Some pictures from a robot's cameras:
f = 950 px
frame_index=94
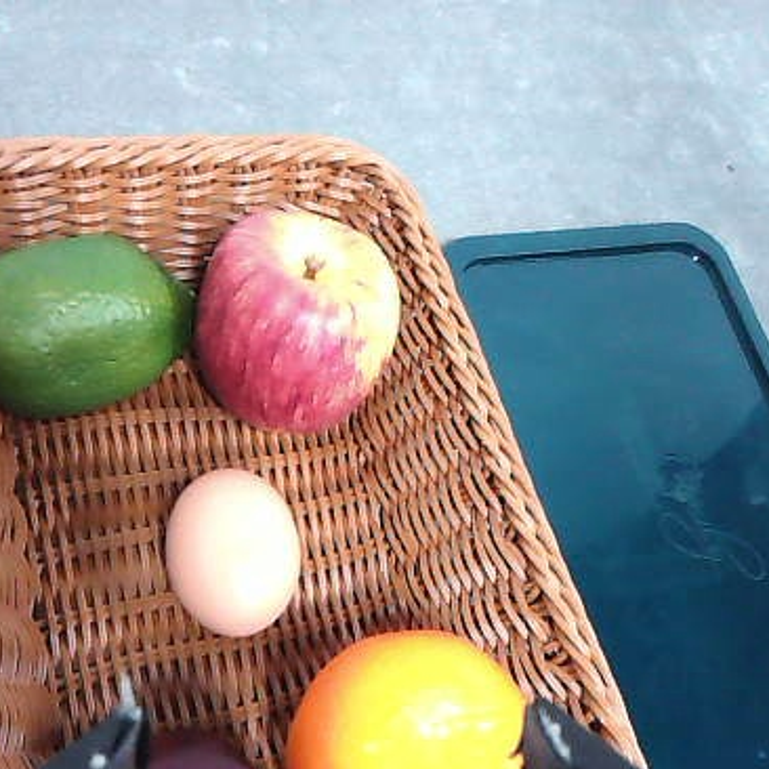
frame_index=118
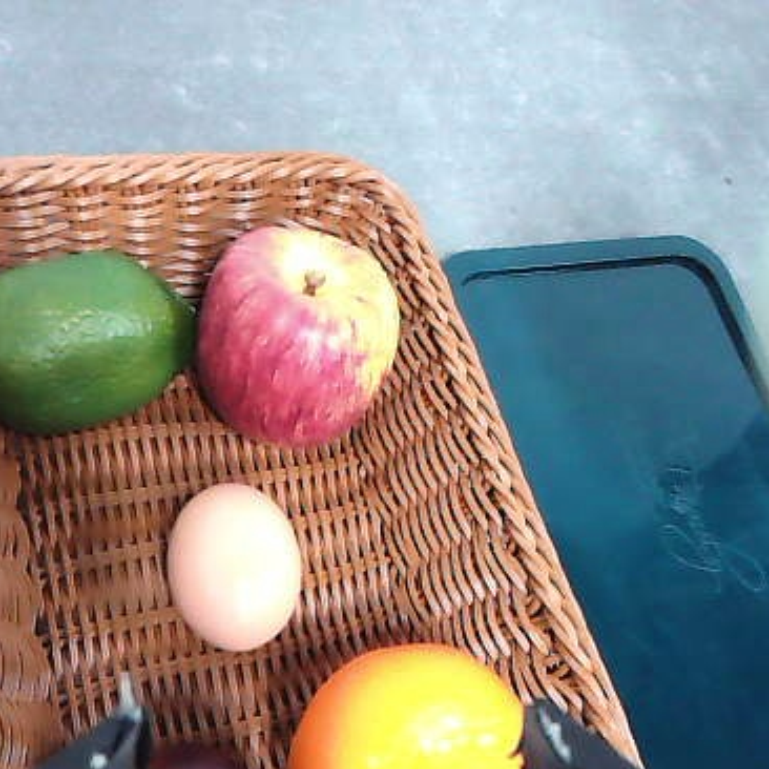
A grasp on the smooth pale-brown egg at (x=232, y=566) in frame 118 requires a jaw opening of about 1.7 in.
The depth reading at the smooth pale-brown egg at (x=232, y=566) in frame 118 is 12.0 in.
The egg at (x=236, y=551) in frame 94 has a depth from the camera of 11.9 in.
